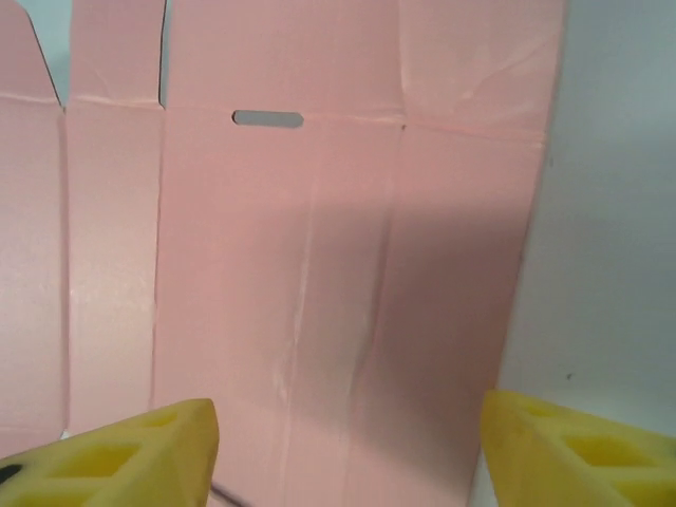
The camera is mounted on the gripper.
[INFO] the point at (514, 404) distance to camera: 0.082 m
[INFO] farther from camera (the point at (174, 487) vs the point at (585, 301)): the point at (585, 301)
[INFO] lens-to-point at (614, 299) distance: 0.128 m
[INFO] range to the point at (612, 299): 0.129 m
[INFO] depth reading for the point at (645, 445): 0.066 m
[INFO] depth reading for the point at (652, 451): 0.065 m
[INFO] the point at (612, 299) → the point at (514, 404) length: 0.070 m
